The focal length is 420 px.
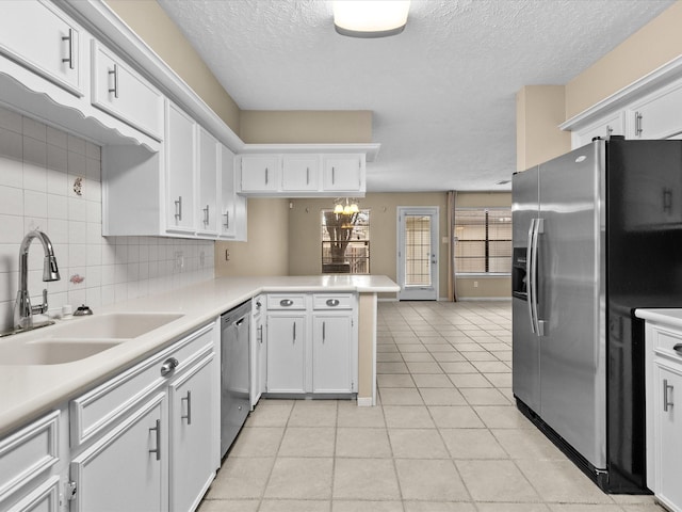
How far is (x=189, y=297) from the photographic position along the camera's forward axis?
2660mm

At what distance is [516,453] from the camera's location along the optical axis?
251 cm

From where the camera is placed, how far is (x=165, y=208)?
2.31m

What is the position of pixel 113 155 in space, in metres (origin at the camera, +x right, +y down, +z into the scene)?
(-1.22, -0.54, 2.26)

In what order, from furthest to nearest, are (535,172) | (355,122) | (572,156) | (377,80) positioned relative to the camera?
(355,122) > (377,80) > (535,172) > (572,156)

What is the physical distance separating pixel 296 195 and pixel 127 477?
9.96 ft

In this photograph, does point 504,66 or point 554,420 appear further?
point 504,66

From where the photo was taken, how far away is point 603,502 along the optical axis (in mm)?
2021

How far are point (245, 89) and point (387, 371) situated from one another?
2.95 metres

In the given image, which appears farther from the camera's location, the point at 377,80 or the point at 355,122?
the point at 355,122

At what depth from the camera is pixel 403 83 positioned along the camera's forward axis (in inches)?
135

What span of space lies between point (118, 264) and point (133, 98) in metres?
0.94

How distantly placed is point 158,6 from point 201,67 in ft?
2.28

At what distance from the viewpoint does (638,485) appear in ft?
6.87

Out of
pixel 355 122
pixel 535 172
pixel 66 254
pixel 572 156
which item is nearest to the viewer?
pixel 66 254

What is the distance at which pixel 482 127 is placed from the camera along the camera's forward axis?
4.63 m

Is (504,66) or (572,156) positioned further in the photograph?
(504,66)

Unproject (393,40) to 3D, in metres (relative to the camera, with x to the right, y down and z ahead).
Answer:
(0.34, -1.40, 2.72)

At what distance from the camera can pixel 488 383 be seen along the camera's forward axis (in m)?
3.85

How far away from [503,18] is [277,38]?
1395 millimetres

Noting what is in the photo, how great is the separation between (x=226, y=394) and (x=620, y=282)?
7.13 ft

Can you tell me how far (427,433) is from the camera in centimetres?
281

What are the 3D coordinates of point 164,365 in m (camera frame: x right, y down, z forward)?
(-0.65, 0.40, 1.56)
